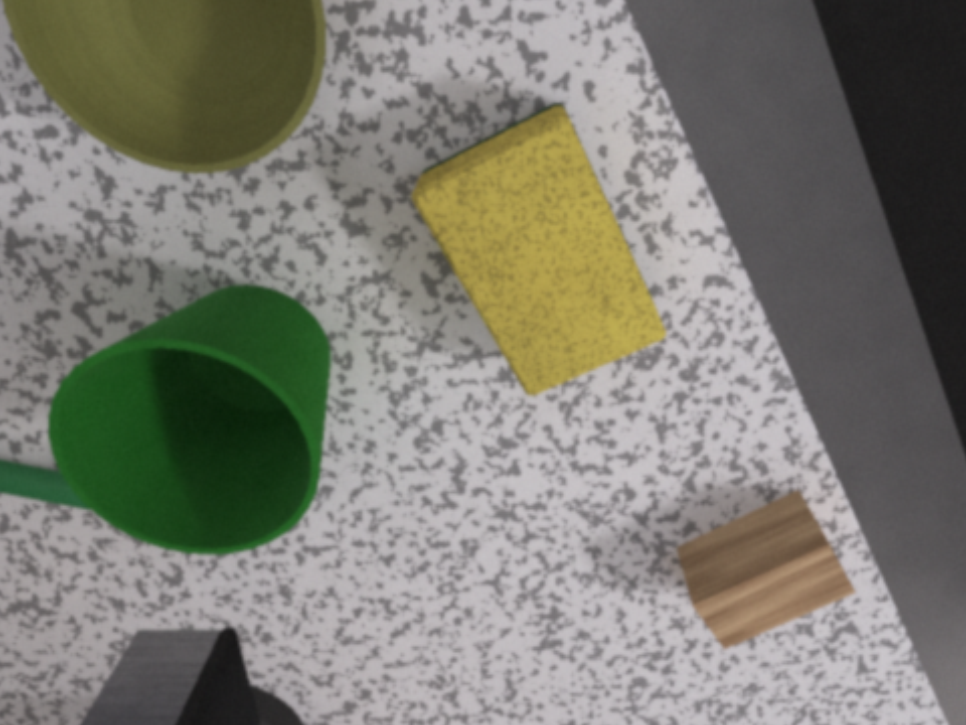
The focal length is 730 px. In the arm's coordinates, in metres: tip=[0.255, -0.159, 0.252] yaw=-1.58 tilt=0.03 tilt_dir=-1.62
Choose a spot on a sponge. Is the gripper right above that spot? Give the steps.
Sponge: pixel (540, 250)
Spot straight below the gripper: (553, 219)
Gap right in the picture ~ -0.005 m
Gap up in the picture ~ -0.012 m
Picture right, in the arm's axes = (cos(yaw), sin(yaw)) = (cos(-1.58), sin(-1.58)) = (-0.009, -1.000)
Picture up, in the arm's axes = (-sin(yaw), cos(yaw)) = (1.000, -0.009)
Move = gap right * picture right + gap up * picture up = -0.005 * (-0.009, -1.000) + (-0.012) * (1.000, -0.009) = (-0.012, 0.005) m
Goal = tip + move = (0.255, -0.159) + (-0.012, 0.005) = (0.243, -0.154) m
Distance to move = sqrt((-0.012)**2 + 0.005**2) = 0.013 m
Lined up (within 0.02 m)? 0.013 < 0.02, so yes
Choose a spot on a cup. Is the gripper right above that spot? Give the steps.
Cup: pixel (200, 423)
Spot straight below the gripper: (553, 219)
Gap right in the picture ~ -0.146 m
Gap up in the picture ~ -0.090 m
Picture right, in the arm's axes = (cos(yaw), sin(yaw)) = (cos(-1.58), sin(-1.58)) = (-0.009, -1.000)
Picture up, in the arm's axes = (-sin(yaw), cos(yaw)) = (1.000, -0.009)
Move = gap right * picture right + gap up * picture up = -0.146 * (-0.009, -1.000) + (-0.090) * (1.000, -0.009) = (-0.089, 0.147) m
Goal = tip + move = (0.255, -0.159) + (-0.089, 0.147) = (0.166, -0.012) m
Distance to move = sqrt((-0.089)**2 + 0.147**2) = 0.172 m
Lined up (within 0.02 m)? 0.172 >= 0.02, so no
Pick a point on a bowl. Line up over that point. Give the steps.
Bowl: pixel (164, 9)
Spot straight below the gripper: (553, 219)
Gap right in the picture ~ -0.132 m
Gap up in the picture ~ 0.065 m
Picture right, in the arm's axes = (cos(yaw), sin(yaw)) = (cos(-1.58), sin(-1.58)) = (-0.009, -1.000)
Picture up, in the arm's axes = (-sin(yaw), cos(yaw)) = (1.000, -0.009)
Move = gap right * picture right + gap up * picture up = -0.132 * (-0.009, -1.000) + 0.065 * (1.000, -0.009) = (0.066, 0.131) m
Goal = tip + move = (0.255, -0.159) + (0.066, 0.131) = (0.321, -0.028) m
Distance to move = sqrt(0.066**2 + 0.131**2) = 0.147 m
Lined up to begin with (within 0.02 m)? 0.147 >= 0.02, so no
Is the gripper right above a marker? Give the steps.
Marker: pixel (11, 478)
Spot straight below the gripper: (553, 219)
Gap right in the picture ~ -0.239 m
Gap up in the picture ~ -0.123 m
Picture right, in the arm's axes = (cos(yaw), sin(yaw)) = (cos(-1.58), sin(-1.58)) = (-0.009, -1.000)
Picture up, in the arm's axes = (-sin(yaw), cos(yaw)) = (1.000, -0.009)
Move = gap right * picture right + gap up * picture up = -0.239 * (-0.009, -1.000) + (-0.123) * (1.000, -0.009) = (-0.121, 0.240) m
Goal = tip + move = (0.255, -0.159) + (-0.121, 0.240) = (0.134, 0.081) m
Distance to move = sqrt((-0.121)**2 + 0.240**2) = 0.269 m
Lined up (within 0.02 m)? 0.269 >= 0.02, so no
